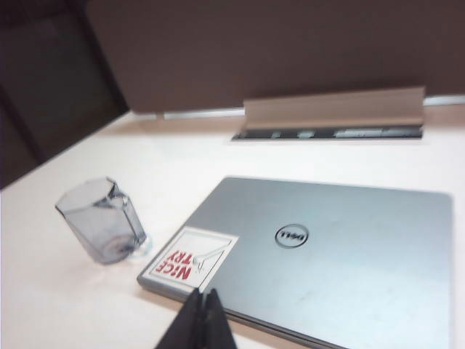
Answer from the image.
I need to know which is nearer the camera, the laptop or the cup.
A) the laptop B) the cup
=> A
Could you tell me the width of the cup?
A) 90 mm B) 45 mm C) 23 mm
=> A
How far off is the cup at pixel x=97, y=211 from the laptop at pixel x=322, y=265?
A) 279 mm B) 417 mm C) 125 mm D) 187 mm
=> A
